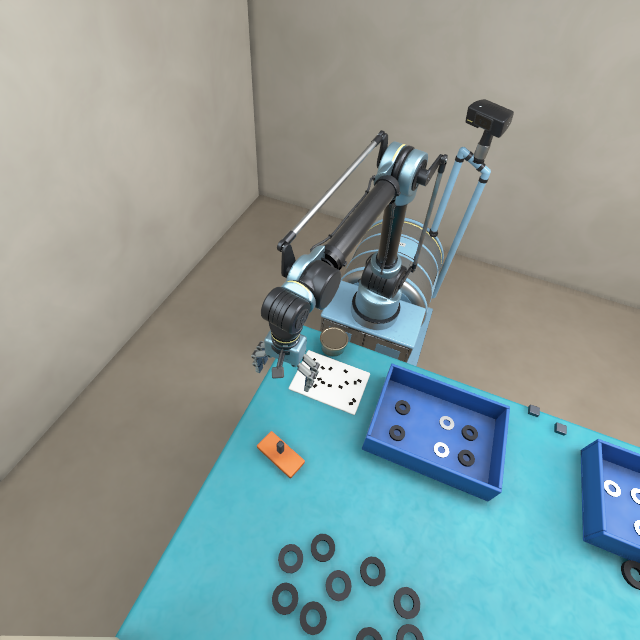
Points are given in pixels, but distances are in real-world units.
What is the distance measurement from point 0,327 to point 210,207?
54.89 inches

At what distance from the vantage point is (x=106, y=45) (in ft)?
4.880

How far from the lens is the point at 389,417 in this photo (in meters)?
1.187

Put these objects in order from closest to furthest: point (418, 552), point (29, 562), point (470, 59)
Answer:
point (418, 552), point (29, 562), point (470, 59)

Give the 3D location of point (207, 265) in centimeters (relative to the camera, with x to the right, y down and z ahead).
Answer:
(-74.3, -36.0, 261.6)

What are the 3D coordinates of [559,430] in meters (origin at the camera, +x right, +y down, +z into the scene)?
(0.719, 0.332, 1.189)

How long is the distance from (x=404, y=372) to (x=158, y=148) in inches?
63.35

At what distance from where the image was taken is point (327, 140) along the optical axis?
261.6 centimetres

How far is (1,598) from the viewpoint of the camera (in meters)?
1.459

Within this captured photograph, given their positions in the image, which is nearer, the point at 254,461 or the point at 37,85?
the point at 254,461

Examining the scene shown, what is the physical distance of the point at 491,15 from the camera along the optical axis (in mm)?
1861

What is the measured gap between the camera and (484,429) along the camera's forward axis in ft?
3.884

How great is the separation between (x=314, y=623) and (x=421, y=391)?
66.9cm

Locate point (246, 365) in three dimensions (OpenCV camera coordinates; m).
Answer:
(-0.400, 0.248, 2.156)

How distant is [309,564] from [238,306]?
5.521 ft

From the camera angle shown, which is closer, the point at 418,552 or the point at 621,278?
the point at 418,552

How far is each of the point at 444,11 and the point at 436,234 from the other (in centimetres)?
108.0

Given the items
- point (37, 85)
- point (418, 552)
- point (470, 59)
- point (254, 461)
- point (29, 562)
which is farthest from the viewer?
point (470, 59)

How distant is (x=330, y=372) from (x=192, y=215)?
1.586 meters

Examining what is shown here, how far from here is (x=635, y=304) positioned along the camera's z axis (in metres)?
2.623

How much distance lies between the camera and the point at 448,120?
2253 mm

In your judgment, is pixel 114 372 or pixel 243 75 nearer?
pixel 114 372

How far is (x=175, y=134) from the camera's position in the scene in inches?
78.93
